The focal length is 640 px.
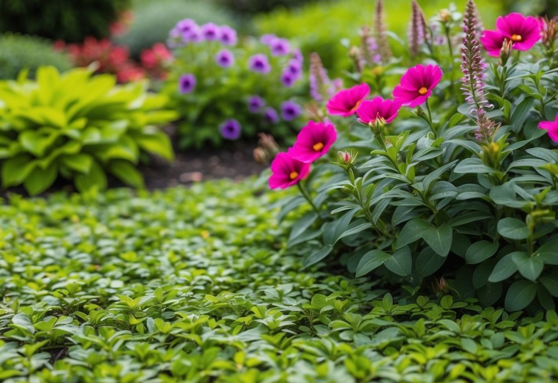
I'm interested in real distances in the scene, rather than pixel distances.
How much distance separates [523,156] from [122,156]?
8.45ft

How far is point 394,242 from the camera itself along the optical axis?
2257 millimetres

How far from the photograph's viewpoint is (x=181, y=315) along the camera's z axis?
2.12 metres

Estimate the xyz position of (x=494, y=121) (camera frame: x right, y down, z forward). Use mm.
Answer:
(769, -249, 2309)

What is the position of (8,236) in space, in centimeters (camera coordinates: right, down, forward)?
(-125, 21, 294)

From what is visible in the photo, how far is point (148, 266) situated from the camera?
2.73 meters

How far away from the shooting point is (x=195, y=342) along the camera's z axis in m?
2.02

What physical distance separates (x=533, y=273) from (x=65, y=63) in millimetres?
4345

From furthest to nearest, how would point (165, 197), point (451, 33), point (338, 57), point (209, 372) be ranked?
point (338, 57)
point (165, 197)
point (451, 33)
point (209, 372)

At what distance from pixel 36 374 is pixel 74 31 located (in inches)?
221

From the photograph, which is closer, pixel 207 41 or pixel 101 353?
pixel 101 353

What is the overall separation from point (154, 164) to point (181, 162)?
20 centimetres

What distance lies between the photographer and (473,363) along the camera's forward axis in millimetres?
1859

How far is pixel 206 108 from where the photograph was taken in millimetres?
4767

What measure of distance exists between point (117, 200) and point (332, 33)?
2.60m

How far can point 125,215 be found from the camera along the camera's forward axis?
11.4 feet

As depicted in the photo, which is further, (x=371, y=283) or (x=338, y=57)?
(x=338, y=57)

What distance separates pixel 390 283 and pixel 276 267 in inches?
18.9

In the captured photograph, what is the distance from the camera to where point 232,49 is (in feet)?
16.9

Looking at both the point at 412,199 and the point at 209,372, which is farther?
the point at 412,199

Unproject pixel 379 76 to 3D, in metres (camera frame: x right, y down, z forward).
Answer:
(0.43, -0.49, 2.76)

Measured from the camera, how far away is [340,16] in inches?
245

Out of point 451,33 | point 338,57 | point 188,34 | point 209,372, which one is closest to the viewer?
point 209,372
